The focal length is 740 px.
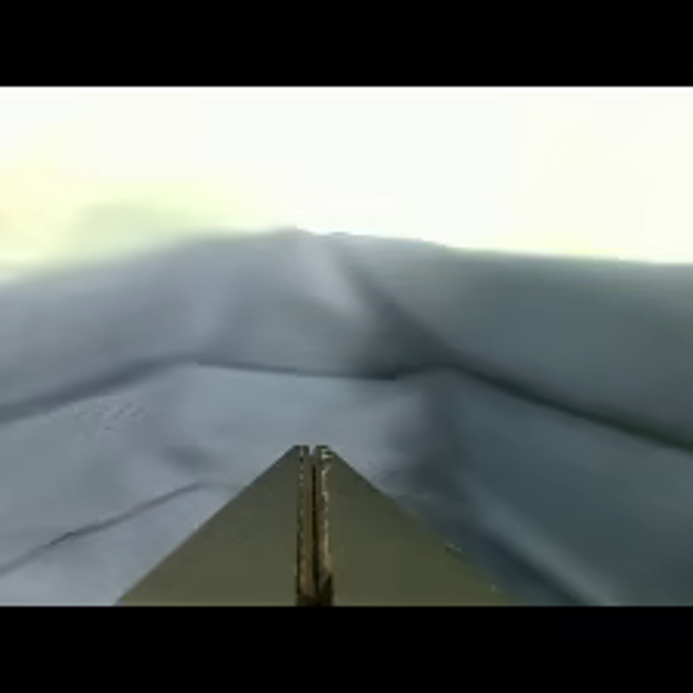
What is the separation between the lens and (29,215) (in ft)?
0.67

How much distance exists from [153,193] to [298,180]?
0.189 ft

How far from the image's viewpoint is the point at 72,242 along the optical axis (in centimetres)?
21.3

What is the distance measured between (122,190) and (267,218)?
0.06m

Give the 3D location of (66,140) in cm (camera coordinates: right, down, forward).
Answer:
(-7.0, -6.0, 20.4)

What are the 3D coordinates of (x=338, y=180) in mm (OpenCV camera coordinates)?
(6, -65, 273)

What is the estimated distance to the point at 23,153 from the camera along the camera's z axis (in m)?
0.20

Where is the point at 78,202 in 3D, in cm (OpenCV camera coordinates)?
(-6.9, -4.4, 21.1)

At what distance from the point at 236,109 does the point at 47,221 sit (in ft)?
0.23

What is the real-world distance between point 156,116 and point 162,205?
0.03m

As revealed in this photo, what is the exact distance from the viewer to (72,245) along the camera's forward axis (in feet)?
0.70

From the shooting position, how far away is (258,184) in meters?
0.25

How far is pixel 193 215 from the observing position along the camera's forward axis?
23.7 cm

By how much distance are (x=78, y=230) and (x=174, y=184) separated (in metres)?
0.03

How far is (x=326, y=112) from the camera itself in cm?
26.1

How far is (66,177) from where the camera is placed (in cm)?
20.7

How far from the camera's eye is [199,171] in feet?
0.77

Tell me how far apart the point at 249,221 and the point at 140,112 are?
5.2cm
